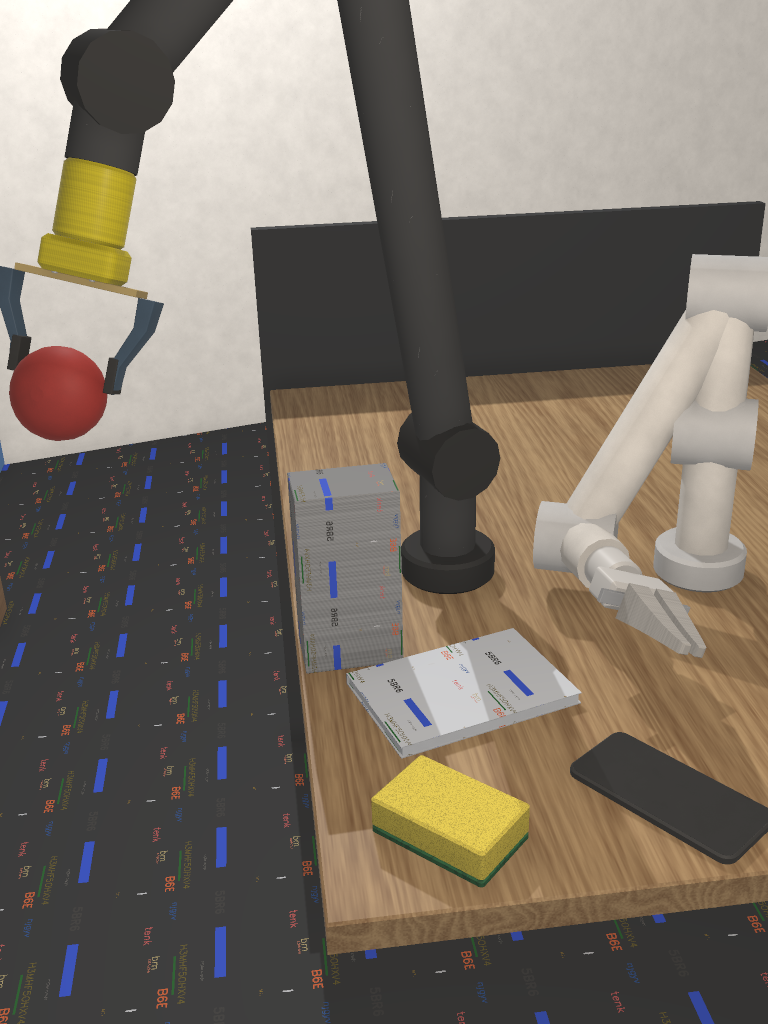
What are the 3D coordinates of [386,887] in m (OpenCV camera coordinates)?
(0.002, 0.267, 0.770)

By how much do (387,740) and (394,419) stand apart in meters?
0.76

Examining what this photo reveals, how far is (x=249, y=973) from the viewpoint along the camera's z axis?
5.120 feet

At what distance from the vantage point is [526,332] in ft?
5.75

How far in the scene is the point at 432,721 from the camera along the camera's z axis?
92.4cm

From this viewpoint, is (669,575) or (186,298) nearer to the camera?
(669,575)

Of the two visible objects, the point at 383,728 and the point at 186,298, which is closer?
the point at 383,728

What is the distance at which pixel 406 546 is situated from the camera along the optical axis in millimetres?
1164

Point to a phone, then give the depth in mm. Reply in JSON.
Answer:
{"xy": [673, 797], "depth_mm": 835}

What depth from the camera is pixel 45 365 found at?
89.1 cm

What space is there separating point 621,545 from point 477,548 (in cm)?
16.8

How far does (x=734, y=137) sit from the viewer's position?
12.467ft

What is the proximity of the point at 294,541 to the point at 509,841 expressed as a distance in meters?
0.34

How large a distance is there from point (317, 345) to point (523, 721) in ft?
3.03

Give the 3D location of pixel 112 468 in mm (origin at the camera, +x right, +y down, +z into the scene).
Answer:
(-813, -130, 3241)

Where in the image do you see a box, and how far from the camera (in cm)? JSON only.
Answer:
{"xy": [347, 566], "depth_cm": 97.2}

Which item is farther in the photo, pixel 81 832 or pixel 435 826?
pixel 81 832

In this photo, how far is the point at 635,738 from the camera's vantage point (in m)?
0.90

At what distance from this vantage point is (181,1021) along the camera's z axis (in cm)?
149.1
